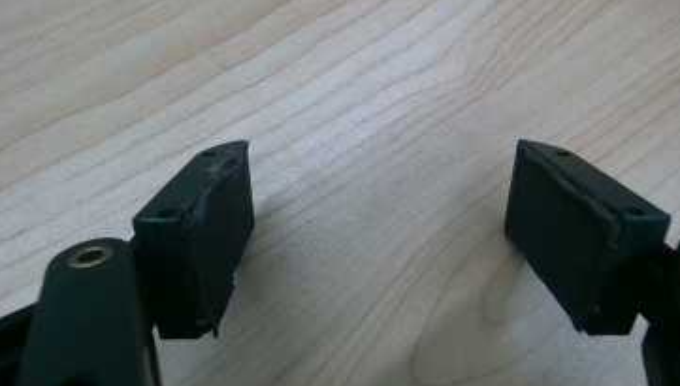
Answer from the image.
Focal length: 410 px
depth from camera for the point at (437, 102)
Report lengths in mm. 119
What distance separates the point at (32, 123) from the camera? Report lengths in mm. 119
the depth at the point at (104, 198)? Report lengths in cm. 10.9
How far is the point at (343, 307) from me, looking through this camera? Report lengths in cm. 9.6
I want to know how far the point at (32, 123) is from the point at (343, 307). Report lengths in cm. 10.3
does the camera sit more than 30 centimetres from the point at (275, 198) no
